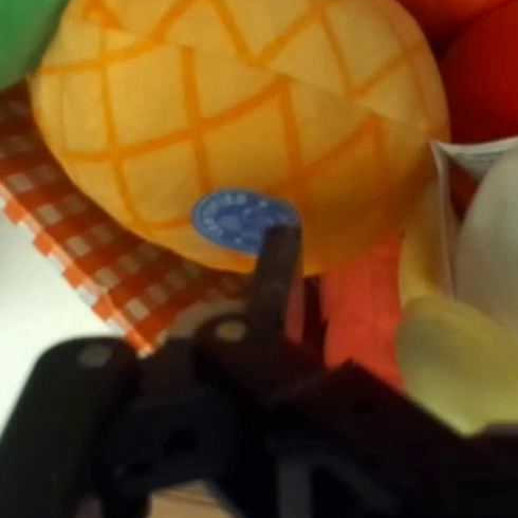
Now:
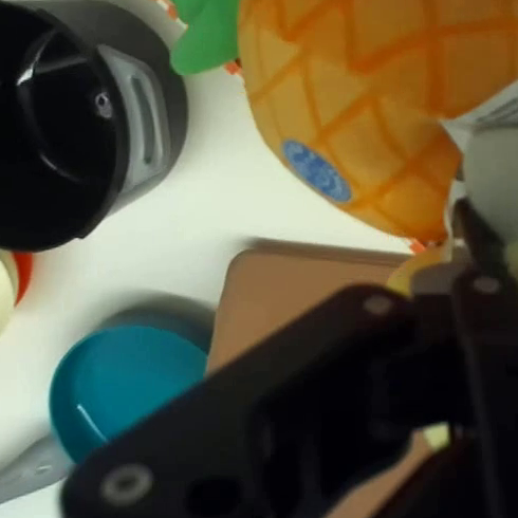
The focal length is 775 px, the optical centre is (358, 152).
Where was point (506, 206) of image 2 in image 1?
moved
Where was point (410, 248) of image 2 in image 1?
hidden
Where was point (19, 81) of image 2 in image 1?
out of view
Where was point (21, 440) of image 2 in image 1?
out of view
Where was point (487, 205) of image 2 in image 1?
moved
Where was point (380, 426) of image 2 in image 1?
on the gripper
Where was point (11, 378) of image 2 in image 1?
out of view
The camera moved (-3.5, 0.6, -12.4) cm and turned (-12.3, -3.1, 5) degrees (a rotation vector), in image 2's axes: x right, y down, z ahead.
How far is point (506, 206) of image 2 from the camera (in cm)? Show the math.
Same point in image 1: it moved, so can't triangulate
Estimated depth ≈ 15.1 cm
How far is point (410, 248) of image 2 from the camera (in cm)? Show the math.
Same point in image 1: hidden, so can't triangulate
Estimated depth ≈ 42.5 cm
